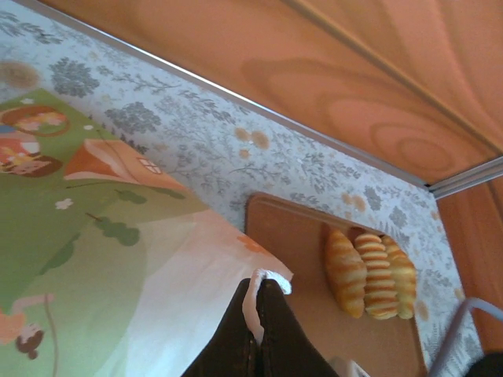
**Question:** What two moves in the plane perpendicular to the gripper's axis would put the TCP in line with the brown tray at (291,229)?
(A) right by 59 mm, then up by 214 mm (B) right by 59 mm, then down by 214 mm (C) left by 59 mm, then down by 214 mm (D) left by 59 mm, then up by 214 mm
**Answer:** (B)

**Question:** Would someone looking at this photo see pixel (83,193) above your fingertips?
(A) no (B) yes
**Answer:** (B)

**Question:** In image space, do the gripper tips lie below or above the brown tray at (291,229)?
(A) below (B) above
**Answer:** (A)

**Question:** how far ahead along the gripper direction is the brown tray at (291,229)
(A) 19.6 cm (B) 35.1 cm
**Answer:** (B)

